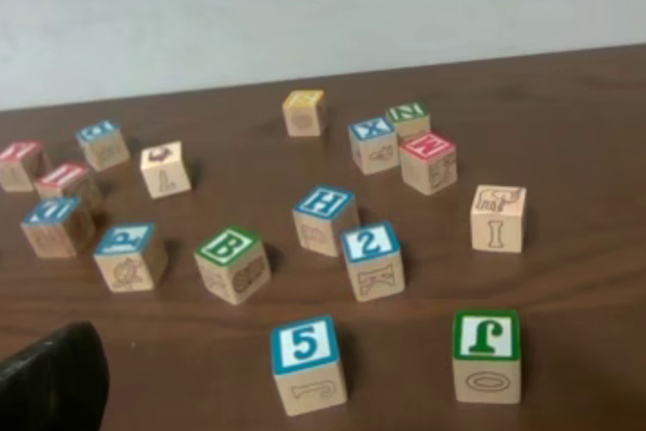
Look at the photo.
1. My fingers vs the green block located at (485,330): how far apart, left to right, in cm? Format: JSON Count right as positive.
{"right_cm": 4.1}
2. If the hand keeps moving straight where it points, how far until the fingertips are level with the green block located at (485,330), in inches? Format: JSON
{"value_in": 5.6}
